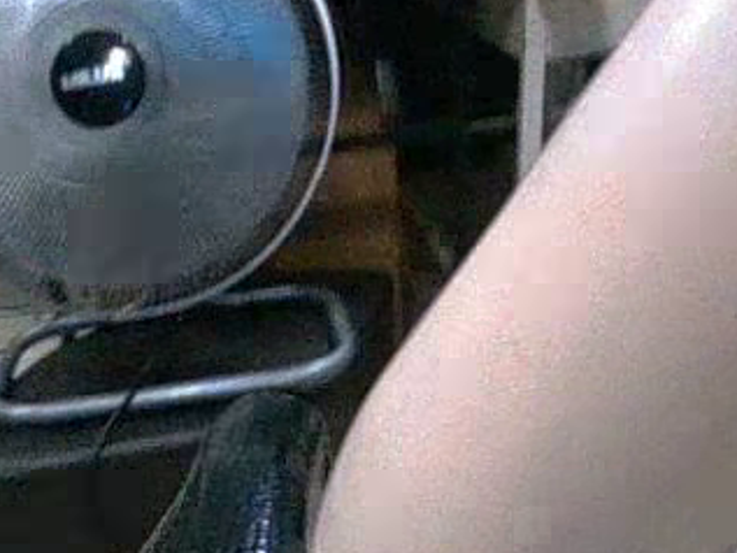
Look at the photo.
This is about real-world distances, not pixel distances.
> how far between the spot at (287, 31) and the spot at (56, 15)
Tell me briefly.
Estimated: 213 mm.
> From where this photo was taken, how far away is the spot at (287, 31)? Answer in a sentence.
I'd say 886 mm.
> Checking: how far is the spot at (31, 512) from the spot at (233, 363)? Tell me briefly.
Looks like 243 mm.
